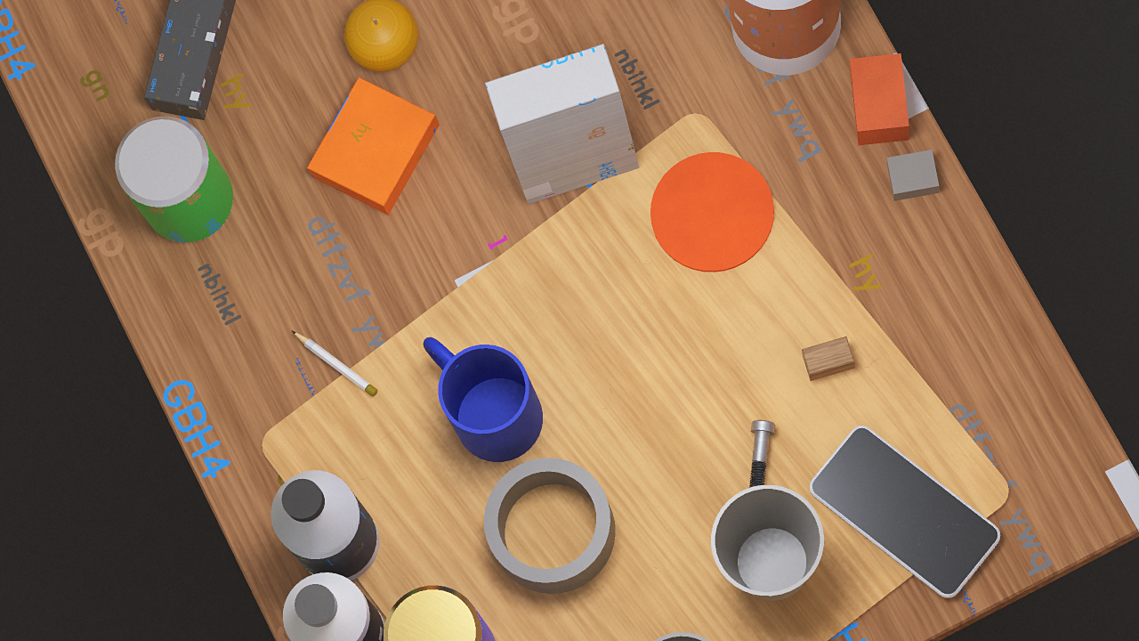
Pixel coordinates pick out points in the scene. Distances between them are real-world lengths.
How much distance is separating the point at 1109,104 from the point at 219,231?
1.205 m

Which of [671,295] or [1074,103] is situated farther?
[1074,103]

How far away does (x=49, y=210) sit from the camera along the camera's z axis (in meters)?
3.715

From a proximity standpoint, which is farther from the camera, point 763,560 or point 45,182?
point 45,182

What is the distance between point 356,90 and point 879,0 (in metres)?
1.046

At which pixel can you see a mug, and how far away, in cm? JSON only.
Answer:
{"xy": [488, 400], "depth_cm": 272.6}

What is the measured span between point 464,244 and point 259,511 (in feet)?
0.879

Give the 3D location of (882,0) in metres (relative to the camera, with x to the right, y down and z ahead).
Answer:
(0.333, -0.340, 3.684)

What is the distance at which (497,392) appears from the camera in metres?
2.727

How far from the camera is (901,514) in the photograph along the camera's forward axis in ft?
8.750

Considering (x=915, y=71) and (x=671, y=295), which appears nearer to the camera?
(x=671, y=295)

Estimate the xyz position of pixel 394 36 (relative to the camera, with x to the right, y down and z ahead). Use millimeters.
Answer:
(-139, -226, 2763)

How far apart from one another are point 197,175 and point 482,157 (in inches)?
9.47

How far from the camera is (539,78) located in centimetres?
258.5

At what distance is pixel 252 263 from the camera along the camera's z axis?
2780 mm

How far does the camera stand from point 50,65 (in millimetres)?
2839

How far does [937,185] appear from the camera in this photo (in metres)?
2.722

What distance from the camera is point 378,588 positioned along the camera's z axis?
8.859ft

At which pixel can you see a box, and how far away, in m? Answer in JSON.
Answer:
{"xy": [563, 124], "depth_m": 2.609}
